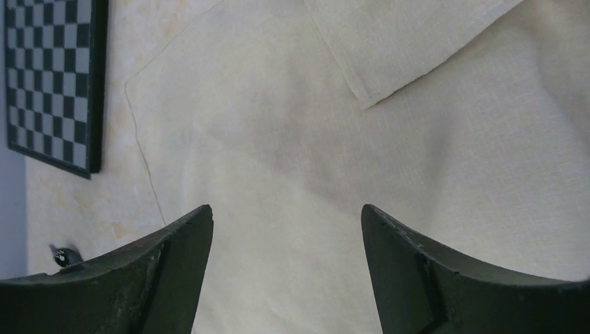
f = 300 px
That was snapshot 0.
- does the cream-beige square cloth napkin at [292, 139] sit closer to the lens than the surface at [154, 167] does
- Yep.
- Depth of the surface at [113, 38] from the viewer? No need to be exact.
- 44 centimeters.
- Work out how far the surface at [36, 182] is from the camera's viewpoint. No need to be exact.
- 60 centimeters.
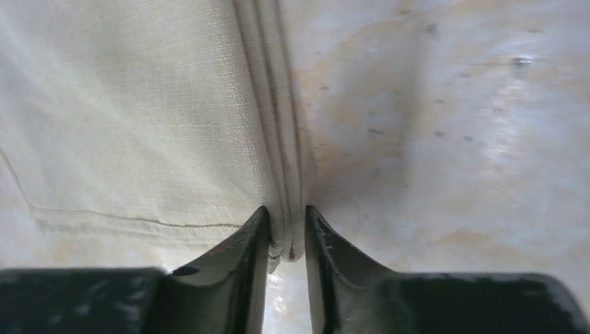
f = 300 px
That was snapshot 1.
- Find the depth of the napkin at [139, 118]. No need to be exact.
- 17 centimeters.
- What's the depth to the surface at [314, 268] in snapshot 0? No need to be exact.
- 30 centimeters.
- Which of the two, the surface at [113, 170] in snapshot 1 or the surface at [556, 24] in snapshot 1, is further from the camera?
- The surface at [113, 170] in snapshot 1.
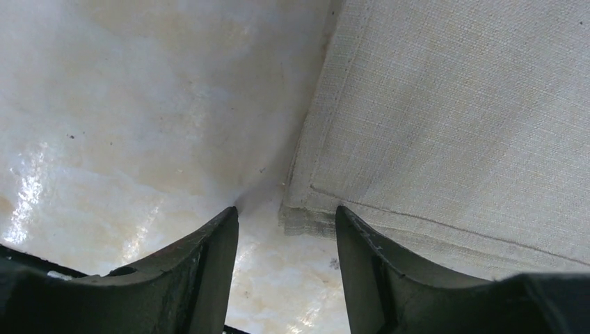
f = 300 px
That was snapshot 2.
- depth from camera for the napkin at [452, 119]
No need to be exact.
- 13 centimeters.
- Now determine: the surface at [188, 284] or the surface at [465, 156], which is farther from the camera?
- The surface at [465, 156].
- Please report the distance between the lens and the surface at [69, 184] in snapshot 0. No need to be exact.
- 53 centimeters.
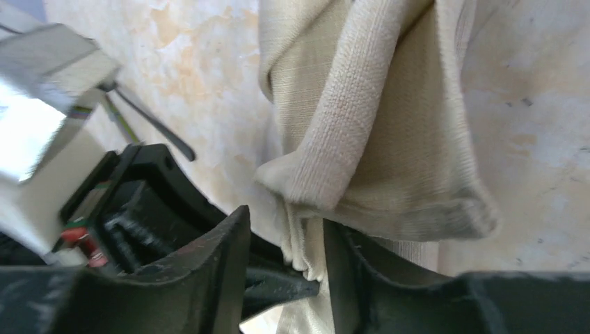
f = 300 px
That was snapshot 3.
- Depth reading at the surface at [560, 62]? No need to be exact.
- 9 centimeters.
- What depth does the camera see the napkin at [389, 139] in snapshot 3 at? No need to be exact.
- 12 centimeters.
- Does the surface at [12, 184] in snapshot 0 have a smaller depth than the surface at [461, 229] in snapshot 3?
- Nope.
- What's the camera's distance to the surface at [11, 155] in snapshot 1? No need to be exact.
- 24 centimeters.
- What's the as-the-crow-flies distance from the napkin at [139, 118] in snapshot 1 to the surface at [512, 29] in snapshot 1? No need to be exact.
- 17 centimeters.
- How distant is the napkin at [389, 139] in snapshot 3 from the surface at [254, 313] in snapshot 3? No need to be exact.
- 12 centimeters.
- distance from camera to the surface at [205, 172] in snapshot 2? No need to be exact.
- 14 centimeters.
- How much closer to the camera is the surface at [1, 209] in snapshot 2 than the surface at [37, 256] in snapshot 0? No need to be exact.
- 47 centimeters.
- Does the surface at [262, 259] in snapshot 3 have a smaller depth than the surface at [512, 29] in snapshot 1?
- Nope.
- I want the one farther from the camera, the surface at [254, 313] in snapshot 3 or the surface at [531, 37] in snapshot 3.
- The surface at [254, 313] in snapshot 3.
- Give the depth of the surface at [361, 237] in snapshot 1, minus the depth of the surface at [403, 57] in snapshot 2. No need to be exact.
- 3 centimeters.
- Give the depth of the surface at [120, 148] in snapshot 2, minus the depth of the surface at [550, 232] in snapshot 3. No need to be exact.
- 3 centimeters.
